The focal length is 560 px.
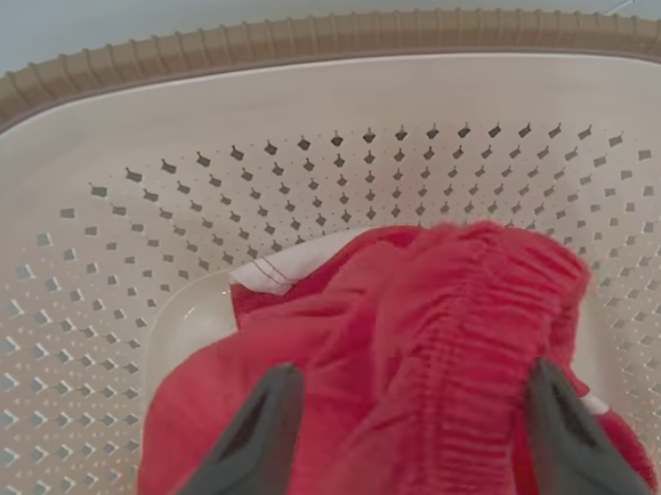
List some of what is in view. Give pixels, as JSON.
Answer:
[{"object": "loose red fabric", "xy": [432, 338]}]

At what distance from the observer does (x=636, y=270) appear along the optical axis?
0.657 feet

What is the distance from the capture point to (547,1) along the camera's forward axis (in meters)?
0.237

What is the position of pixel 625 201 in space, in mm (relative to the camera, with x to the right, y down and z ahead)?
(111, -18, 198)

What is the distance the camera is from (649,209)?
190mm

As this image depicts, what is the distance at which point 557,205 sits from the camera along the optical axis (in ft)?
0.742

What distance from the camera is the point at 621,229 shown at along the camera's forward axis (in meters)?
0.203

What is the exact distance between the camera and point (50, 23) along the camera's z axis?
0.755 ft

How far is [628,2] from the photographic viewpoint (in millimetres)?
240

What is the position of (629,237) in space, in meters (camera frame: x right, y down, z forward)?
(0.116, -0.005, 0.201)

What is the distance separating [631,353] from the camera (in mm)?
203
